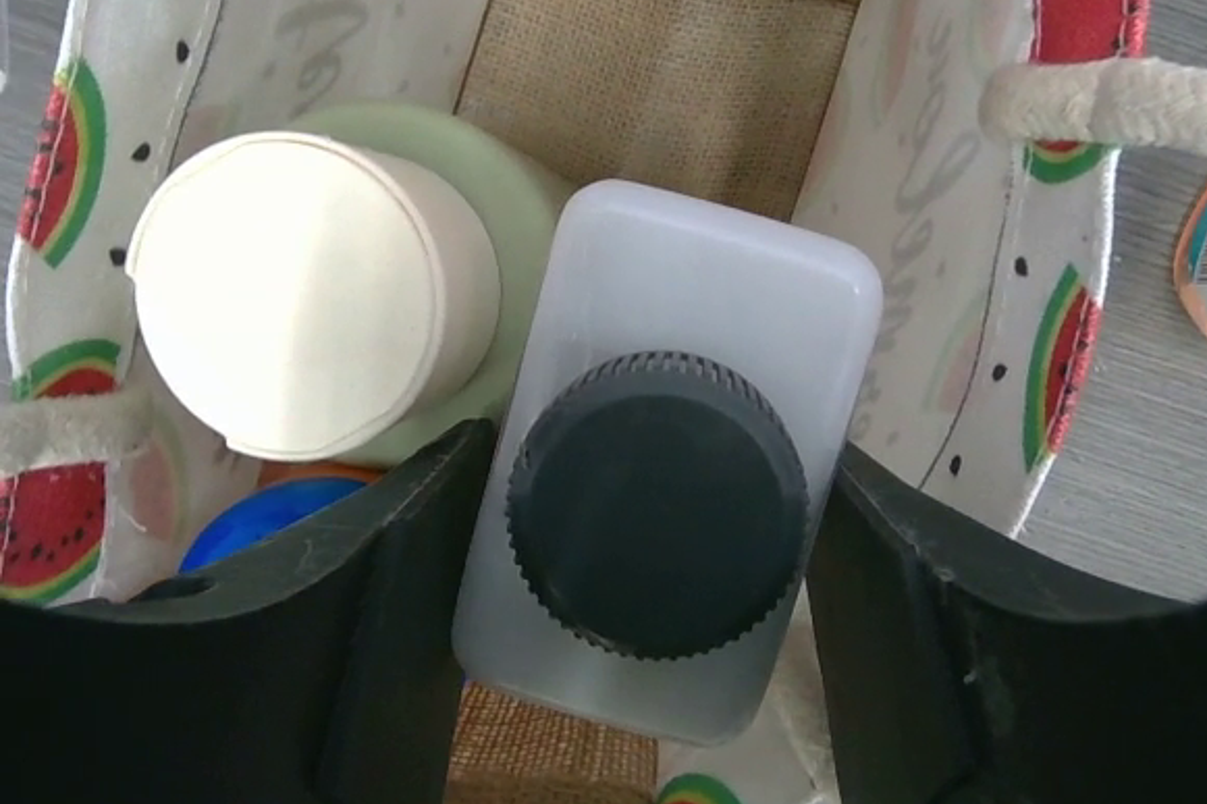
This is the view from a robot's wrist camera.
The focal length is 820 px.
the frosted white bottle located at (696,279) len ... 3 inches
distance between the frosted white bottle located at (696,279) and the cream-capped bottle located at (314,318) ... 2 inches
